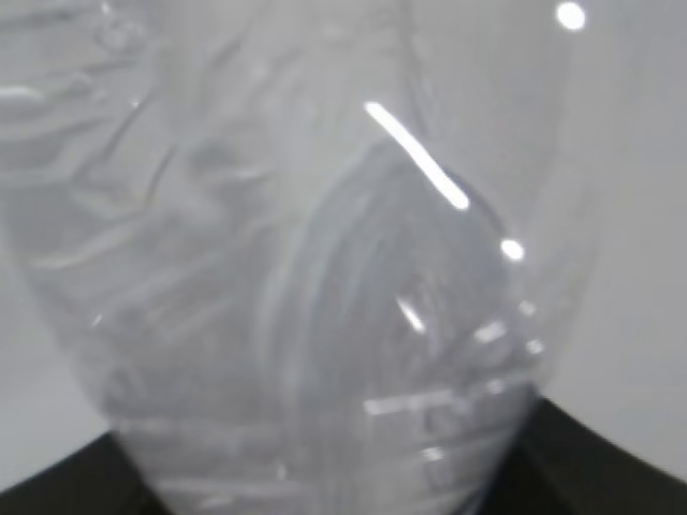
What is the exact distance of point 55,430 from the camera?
11.84 inches

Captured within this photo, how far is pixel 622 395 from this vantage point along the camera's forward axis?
0.279 meters

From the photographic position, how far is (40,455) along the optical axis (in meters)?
0.296

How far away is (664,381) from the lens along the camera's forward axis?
28.0cm

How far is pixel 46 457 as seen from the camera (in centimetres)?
29.8

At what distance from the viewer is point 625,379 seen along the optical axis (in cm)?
28.2

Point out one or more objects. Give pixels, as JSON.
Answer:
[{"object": "bottle", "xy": [323, 279]}]
